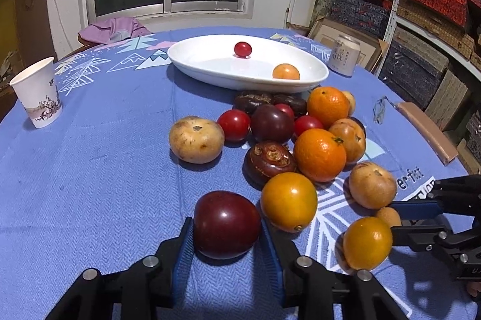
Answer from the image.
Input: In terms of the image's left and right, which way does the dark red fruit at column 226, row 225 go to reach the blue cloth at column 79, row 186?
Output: left
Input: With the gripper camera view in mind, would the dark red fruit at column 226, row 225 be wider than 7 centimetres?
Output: no
